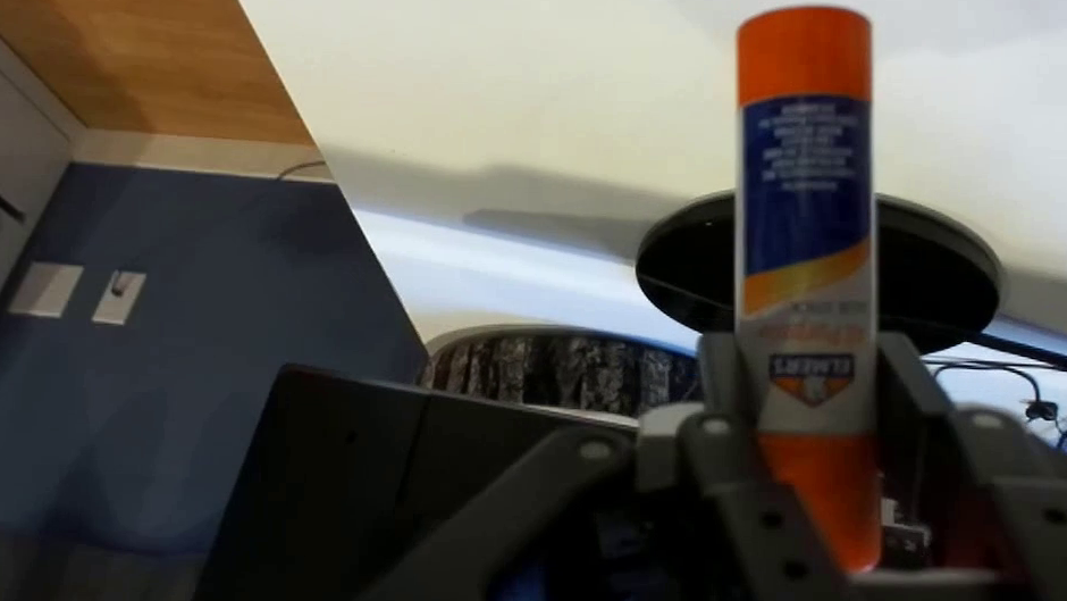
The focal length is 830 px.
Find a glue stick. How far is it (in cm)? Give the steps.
Position in the image: (803, 199)
Edge pixels: (737, 290), (876, 288)
Apparent size = √((876 − 737)² + (290 − 288)²) = 139 px
Physical size ≈ 2.6 cm
Depth = focal length × physical size / apparent size = 830 × 2.6 / 139 = 15.5 cm
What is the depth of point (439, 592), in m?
0.09
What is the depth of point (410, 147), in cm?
44.1
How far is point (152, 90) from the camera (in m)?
1.74
